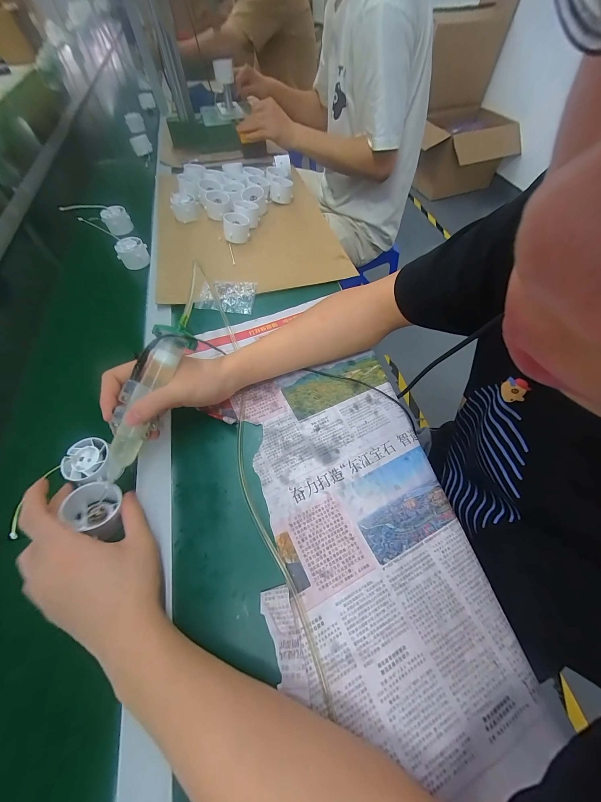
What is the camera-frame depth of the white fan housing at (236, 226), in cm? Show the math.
Edge pixels: (235, 212), (235, 244)
Real size parallel to the image plane ≈ 6.5 cm
Apparent size = 244 - 212 = 32 px
Focal length ≈ 280 px
Depth = focal length * real size / apparent size = 280 * 6.5 / 32 = 56.9 cm
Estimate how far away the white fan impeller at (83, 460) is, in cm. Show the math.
Edge pixels: (61, 460), (107, 460)
Real size parallel to the image plane ≈ 5.2 cm
Apparent size = 107 - 61 = 46 px
Depth = focal length * real size / apparent size = 280 * 5.2 / 46 = 31.7 cm
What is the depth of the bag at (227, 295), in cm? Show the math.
Edge pixels: (199, 294), (254, 299)
Real size parallel to the image plane ≈ 9.8 cm
Apparent size = sqrt((254 - 199)^2 + (299 - 294)^2) = 55 px
Depth = focal length * real size / apparent size = 280 * 9.8 / 55 = 49.9 cm
